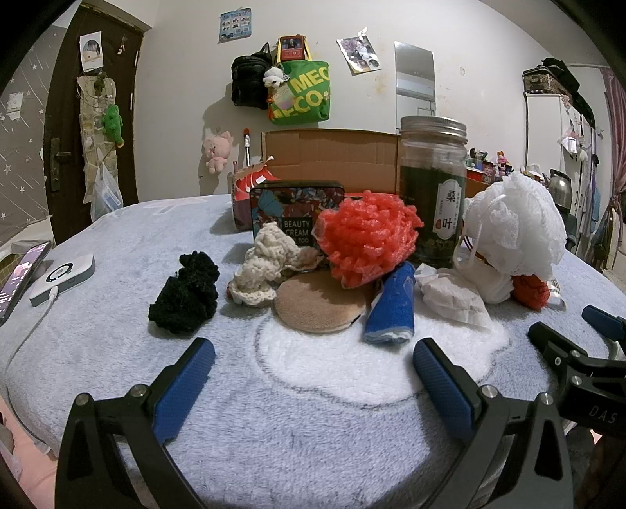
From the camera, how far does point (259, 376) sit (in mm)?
98

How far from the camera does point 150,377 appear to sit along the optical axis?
0.089 meters

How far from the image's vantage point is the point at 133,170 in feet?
3.926

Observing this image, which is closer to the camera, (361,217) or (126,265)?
(361,217)

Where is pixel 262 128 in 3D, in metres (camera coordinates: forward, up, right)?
(1.211, 0.842, -0.298)

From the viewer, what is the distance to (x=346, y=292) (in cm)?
14.0

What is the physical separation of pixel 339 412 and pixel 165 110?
1.760 metres

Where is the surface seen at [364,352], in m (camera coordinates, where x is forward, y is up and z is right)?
(0.111, -0.040, 0.025)

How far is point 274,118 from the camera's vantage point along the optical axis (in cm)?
105.4

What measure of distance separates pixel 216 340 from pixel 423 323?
11.7cm

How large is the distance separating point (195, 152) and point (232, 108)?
1.180 ft

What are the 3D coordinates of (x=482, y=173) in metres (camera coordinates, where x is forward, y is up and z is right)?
(0.997, 0.538, 0.933)

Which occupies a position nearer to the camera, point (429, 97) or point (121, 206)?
point (121, 206)

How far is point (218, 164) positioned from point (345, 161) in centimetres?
102.8

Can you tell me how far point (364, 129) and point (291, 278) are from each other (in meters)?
1.425

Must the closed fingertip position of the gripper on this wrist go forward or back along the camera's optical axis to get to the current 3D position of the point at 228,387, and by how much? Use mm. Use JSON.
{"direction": "back", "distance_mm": 39}

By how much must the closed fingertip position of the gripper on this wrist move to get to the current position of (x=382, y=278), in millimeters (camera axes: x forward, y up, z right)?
(16, 30, 44)

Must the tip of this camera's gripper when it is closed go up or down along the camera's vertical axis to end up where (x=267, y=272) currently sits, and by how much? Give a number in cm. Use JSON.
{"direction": "up", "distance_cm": 3.4}

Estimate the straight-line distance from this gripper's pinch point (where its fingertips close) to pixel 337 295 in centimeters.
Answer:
2.6

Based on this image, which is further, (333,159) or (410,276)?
(333,159)

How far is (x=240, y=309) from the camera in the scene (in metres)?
0.140

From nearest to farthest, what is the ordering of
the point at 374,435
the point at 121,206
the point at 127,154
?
1. the point at 374,435
2. the point at 121,206
3. the point at 127,154

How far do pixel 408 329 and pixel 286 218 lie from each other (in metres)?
0.112

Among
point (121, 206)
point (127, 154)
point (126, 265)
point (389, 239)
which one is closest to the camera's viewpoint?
point (389, 239)

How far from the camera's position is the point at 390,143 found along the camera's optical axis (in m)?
0.445

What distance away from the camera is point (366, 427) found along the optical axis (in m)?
0.076

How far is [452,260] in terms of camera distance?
17.7cm
